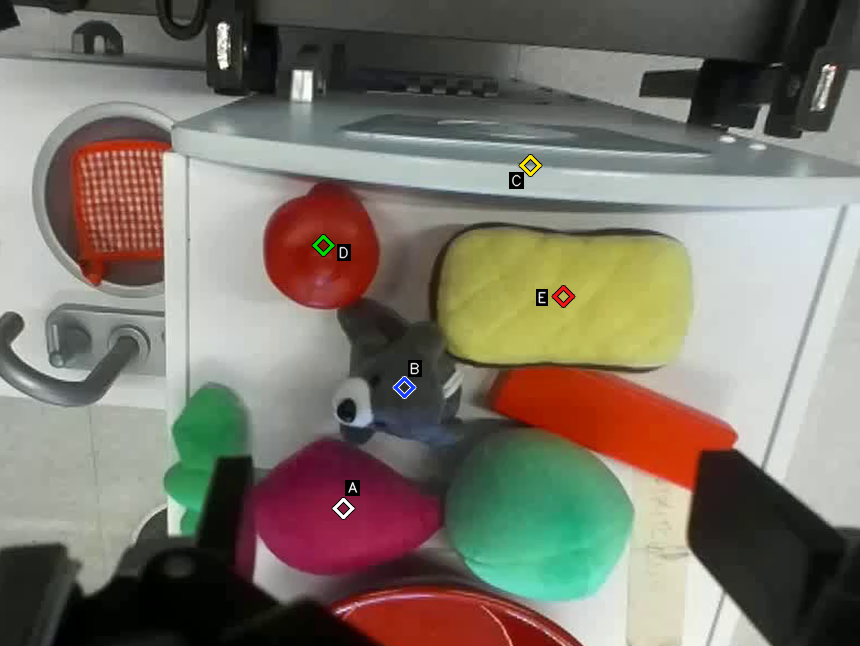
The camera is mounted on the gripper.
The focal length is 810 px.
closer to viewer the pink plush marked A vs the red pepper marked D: the red pepper
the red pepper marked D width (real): 0.039 meters
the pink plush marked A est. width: 0.062 meters
